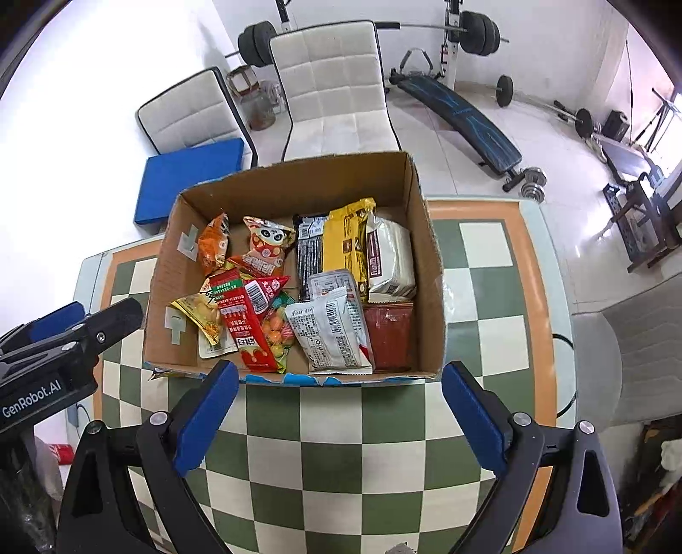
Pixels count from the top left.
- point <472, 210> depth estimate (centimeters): 34.8
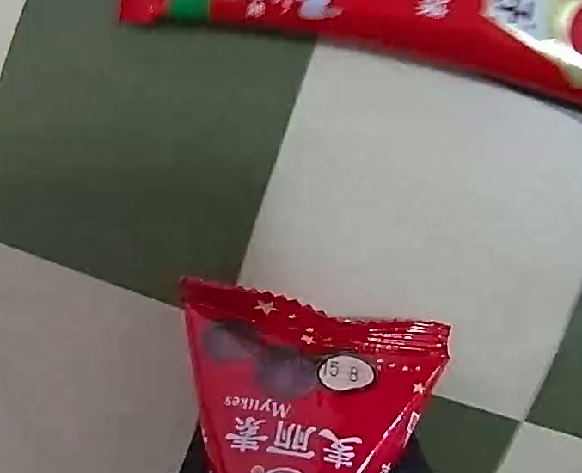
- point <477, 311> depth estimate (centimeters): 10.9
